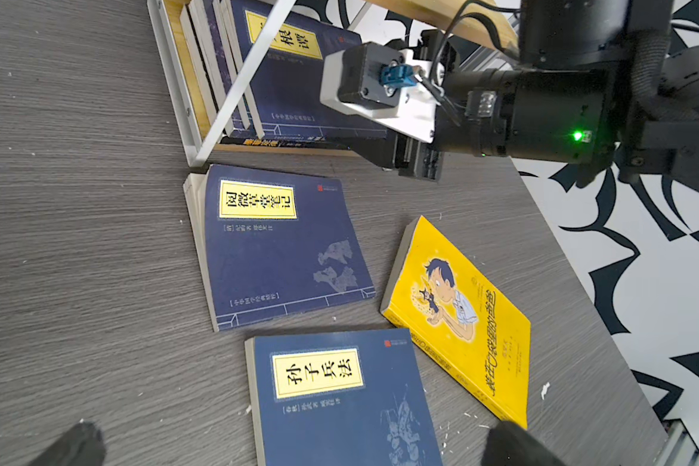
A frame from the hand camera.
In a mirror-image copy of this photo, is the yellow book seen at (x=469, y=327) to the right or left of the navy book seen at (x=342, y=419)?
left
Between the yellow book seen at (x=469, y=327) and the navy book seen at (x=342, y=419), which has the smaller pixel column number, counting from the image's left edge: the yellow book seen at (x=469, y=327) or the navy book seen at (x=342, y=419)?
the navy book
